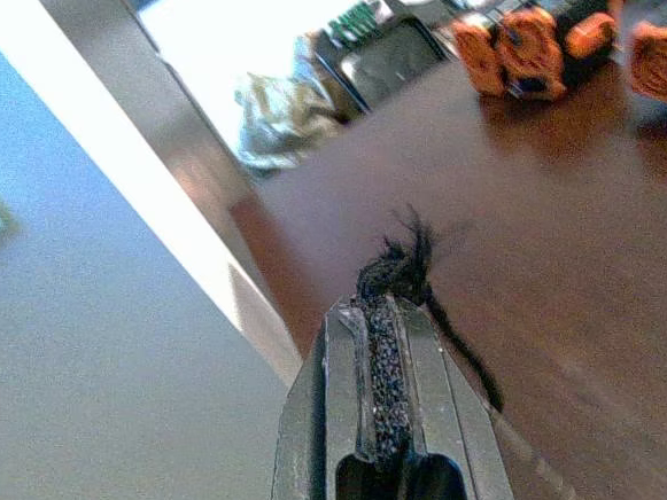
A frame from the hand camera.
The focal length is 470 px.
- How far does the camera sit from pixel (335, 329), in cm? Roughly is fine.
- I'd estimate 9 centimeters.
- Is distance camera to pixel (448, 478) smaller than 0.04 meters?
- no
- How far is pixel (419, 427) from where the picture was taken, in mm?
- The camera is 72 millimeters from pixel (419, 427).
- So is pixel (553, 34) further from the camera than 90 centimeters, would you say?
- no
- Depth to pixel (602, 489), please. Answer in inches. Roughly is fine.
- It's roughly 8 inches from the lens.
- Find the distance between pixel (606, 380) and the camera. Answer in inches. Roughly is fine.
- That's 9 inches.
